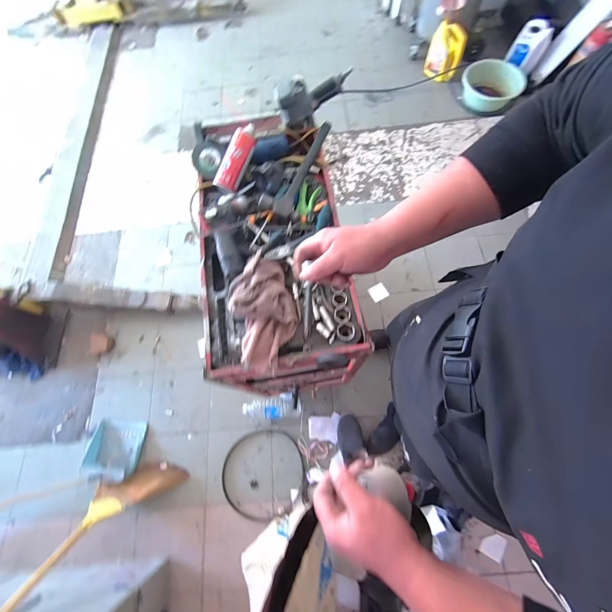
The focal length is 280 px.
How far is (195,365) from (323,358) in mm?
1008

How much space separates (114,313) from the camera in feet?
4.781

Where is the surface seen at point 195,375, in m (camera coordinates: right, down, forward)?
(-0.547, 0.343, 1.411)

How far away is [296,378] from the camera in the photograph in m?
0.957

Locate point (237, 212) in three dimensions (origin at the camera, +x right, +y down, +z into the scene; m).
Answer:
(-0.181, -0.245, 0.746)

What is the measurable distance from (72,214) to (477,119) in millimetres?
2698

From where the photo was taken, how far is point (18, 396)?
4.793ft

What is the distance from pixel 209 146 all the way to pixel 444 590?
3.296 feet

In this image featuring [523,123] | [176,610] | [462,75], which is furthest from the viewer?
[462,75]

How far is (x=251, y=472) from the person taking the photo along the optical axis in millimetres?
1286

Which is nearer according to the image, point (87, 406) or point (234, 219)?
point (234, 219)

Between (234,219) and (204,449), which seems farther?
(204,449)

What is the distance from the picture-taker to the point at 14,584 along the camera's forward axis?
1099mm

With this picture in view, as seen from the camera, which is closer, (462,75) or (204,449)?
(204,449)

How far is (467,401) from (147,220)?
6.543ft

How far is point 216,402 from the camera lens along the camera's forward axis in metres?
1.385

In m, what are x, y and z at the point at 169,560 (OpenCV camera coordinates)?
(-0.559, 1.041, 1.162)

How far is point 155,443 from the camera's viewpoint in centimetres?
133.9

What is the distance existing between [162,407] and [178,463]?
0.266 metres

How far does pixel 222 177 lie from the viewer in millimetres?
763

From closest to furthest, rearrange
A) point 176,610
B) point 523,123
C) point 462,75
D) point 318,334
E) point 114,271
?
1. point 523,123
2. point 318,334
3. point 176,610
4. point 114,271
5. point 462,75

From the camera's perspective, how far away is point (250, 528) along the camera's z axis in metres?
1.189

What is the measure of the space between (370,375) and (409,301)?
18.46 inches
